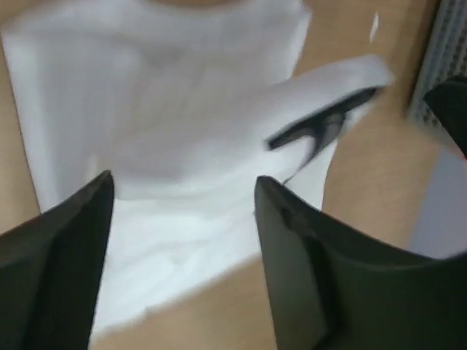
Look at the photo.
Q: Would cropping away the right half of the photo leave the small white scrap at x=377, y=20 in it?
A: no
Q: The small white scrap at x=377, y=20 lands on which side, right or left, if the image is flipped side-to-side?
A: left
